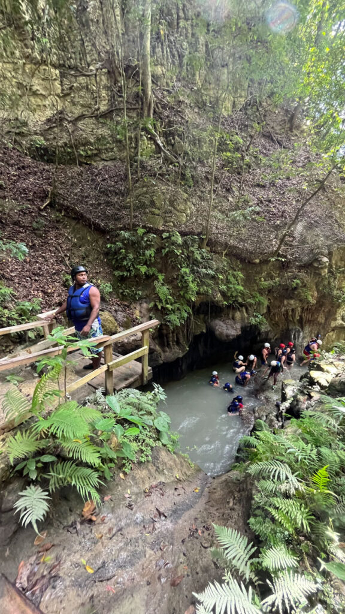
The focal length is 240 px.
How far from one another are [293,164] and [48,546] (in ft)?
62.1

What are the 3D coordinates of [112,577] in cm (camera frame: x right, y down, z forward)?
(-60, 270, 239)

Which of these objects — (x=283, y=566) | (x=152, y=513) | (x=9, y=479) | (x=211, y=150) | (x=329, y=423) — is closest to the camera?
(x=283, y=566)

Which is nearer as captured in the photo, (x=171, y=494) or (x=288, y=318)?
(x=171, y=494)

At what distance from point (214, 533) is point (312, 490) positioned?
4.80 feet

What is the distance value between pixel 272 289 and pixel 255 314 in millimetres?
1632

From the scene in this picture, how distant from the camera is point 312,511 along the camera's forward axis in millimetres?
2572

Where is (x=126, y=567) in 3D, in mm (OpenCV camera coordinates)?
(-488, 2734, 2516)

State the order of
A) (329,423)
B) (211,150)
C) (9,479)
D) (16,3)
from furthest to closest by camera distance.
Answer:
(211,150) > (16,3) > (329,423) > (9,479)

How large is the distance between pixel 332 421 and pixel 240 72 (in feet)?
37.3

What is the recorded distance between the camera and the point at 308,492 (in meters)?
2.70

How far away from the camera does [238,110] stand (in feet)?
47.2

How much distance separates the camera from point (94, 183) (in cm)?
991

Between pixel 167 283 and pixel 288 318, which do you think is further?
pixel 288 318

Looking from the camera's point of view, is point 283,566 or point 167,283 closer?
point 283,566

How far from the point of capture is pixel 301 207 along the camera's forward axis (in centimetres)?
969

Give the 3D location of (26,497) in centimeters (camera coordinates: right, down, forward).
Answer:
(-145, 190, 238)

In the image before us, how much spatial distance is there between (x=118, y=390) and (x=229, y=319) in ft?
22.3

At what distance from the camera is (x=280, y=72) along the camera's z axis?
11562 mm

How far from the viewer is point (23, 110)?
9.77m

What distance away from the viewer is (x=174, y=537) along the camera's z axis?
2984 millimetres

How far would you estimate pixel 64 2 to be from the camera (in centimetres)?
659

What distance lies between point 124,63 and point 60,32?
283 cm
